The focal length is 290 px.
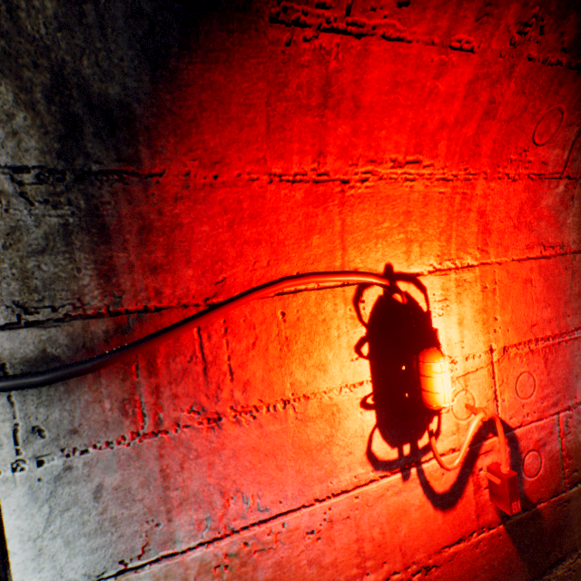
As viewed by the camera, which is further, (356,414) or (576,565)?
(576,565)

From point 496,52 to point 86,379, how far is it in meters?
1.38

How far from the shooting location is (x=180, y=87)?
624mm

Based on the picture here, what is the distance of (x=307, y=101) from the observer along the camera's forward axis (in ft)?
2.35

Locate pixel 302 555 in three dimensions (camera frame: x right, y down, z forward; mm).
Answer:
(38, 816, 896)

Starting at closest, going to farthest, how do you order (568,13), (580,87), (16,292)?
(16,292) < (568,13) < (580,87)

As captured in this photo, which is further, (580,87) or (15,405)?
(580,87)

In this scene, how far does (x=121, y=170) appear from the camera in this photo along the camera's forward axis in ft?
2.17

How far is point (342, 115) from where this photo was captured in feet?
2.50

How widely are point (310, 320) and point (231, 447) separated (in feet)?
1.42

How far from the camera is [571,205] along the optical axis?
1196 millimetres

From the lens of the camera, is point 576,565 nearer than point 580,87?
No

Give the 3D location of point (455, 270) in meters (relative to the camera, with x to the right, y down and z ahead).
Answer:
(0.60, -0.07, 1.06)

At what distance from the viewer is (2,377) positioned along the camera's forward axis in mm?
659

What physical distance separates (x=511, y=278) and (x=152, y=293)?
4.26 ft

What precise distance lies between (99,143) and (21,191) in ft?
0.63

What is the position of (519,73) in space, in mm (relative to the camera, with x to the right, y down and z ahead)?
(667, -632, 845)

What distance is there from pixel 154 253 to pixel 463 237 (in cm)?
102

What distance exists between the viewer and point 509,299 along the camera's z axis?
3.79ft

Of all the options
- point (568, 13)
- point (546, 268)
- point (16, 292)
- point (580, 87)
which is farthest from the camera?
point (546, 268)

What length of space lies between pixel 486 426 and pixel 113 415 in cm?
128

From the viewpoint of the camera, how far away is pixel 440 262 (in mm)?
1034

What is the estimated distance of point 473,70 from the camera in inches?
31.4
